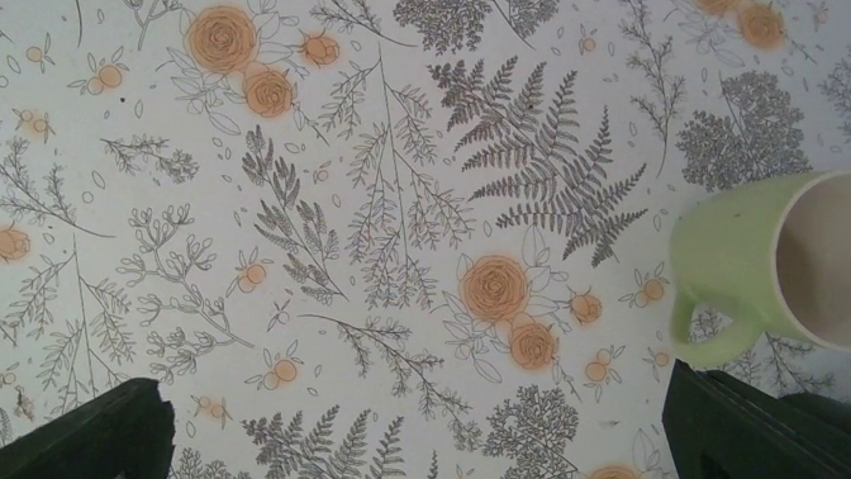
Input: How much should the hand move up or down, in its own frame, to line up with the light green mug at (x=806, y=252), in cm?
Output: 7.8 down
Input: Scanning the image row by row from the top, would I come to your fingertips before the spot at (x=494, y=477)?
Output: yes
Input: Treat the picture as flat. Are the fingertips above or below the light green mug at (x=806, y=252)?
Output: below
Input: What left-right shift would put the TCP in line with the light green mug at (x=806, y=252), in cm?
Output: 20.9 to the right
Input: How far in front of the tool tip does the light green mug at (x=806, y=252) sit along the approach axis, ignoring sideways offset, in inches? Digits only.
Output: 7.7
